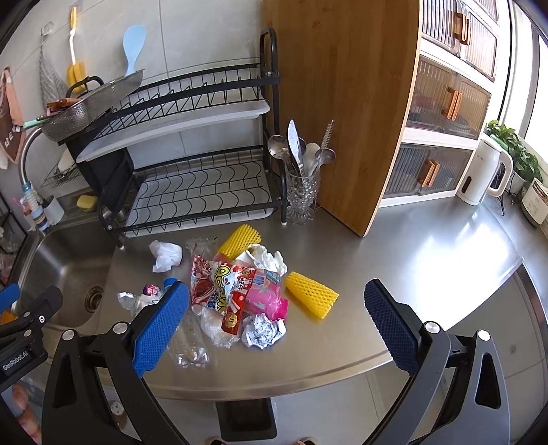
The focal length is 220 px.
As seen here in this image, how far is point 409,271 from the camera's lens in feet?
1.244

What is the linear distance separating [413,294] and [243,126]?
1.891 ft

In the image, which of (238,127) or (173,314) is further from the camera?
(238,127)

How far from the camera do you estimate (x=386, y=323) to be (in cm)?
8.1

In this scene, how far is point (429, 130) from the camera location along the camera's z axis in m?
0.360

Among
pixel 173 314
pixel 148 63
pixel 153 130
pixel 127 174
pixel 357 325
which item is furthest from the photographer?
pixel 127 174

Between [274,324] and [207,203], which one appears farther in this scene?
[207,203]

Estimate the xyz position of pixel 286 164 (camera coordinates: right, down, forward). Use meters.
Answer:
(0.023, -0.107, 0.389)

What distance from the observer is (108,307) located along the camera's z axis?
327mm

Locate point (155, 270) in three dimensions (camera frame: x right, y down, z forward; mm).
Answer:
(-228, 91, 365)

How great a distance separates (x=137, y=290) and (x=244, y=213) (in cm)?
28.4

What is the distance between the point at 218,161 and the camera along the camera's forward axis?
1.921 feet

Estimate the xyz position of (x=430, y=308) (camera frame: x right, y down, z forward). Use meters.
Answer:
(0.307, 0.168, 0.315)

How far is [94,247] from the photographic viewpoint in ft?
1.955

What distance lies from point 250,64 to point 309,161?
11.57 inches

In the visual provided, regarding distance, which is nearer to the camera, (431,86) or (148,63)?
(431,86)

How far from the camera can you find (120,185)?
17.94 inches

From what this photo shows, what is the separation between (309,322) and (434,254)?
1.112ft

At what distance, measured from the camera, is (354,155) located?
0.360 meters

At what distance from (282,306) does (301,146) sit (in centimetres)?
27.0

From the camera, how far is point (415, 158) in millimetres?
411

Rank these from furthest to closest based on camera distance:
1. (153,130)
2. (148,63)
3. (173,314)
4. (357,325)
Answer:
(148,63)
(357,325)
(153,130)
(173,314)

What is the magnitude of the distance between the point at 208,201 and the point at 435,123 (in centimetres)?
56.2
